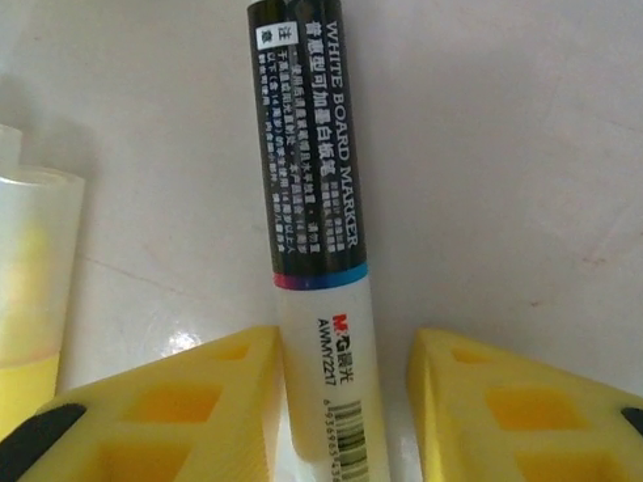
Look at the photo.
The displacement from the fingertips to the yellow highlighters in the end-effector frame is 0.06 m to the left, 0.01 m up and 0.00 m forward.
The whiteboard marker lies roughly 0.04 m from the fingertips.
